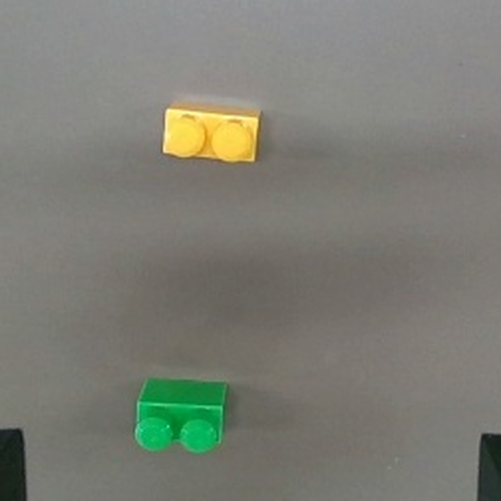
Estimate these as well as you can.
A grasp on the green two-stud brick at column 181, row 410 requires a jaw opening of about 6.2 cm.
